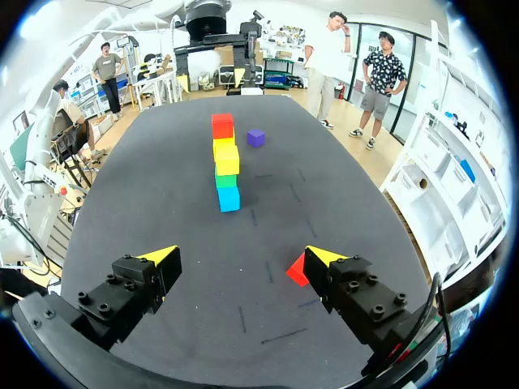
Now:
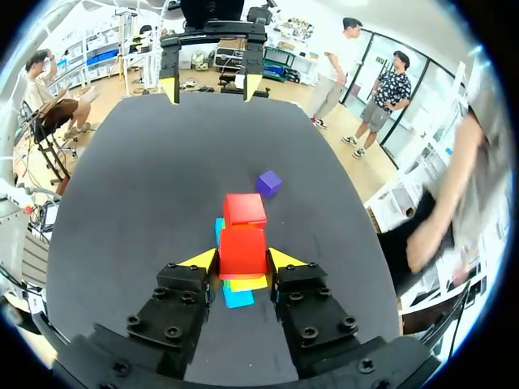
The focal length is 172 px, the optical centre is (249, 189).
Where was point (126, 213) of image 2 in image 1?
[153, 167]
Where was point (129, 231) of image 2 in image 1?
[154, 176]
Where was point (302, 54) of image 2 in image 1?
[301, 59]
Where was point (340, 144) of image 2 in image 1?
[349, 139]
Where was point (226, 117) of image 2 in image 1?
[227, 110]
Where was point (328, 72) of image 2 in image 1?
[322, 69]
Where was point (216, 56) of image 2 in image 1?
[220, 75]
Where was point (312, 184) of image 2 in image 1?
[296, 139]
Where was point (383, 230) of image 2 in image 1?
[402, 210]
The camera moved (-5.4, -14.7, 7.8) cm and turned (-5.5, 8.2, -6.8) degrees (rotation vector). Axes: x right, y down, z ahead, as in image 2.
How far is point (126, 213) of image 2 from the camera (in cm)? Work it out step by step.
Match in image 1: (153, 167)
Lens distortion: too large to triangulate
Estimated depth: about 22.4 cm
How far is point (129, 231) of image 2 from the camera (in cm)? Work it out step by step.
Match in image 1: (154, 176)
Lens distortion: too large to triangulate
Estimated depth: about 20.9 cm
